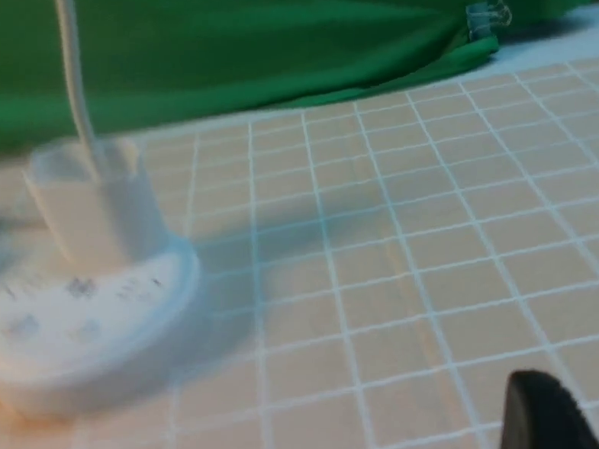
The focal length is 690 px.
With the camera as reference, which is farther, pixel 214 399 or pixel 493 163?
pixel 493 163

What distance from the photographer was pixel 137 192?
0.41m

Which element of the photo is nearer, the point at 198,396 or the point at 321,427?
the point at 321,427

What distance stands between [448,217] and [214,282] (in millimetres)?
159

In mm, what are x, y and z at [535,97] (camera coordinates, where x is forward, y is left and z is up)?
(580, -200, 108)

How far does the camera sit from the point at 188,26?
2.025ft

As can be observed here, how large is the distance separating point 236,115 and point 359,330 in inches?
12.91

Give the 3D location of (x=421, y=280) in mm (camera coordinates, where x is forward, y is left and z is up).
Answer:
(407, -73, -33)

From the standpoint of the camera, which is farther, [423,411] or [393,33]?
[393,33]

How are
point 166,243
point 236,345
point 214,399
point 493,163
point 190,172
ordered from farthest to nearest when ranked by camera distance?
1. point 190,172
2. point 493,163
3. point 166,243
4. point 236,345
5. point 214,399

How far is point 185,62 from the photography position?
635 mm

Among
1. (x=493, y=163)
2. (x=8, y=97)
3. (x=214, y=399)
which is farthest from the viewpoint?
(x=8, y=97)

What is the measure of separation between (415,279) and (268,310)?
90 millimetres

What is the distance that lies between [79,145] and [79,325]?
11.4cm

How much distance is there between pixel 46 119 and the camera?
24.94 inches

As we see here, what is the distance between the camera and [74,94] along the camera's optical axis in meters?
0.40

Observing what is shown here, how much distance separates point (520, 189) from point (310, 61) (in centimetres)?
26.1

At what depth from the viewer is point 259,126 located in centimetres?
62.5

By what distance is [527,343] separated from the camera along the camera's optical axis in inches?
13.75

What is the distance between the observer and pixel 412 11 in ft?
2.08

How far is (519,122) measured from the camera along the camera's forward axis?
1.797 feet

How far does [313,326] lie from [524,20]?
17.36 inches

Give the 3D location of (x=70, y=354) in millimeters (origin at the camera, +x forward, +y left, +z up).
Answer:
(367, 118, -68)
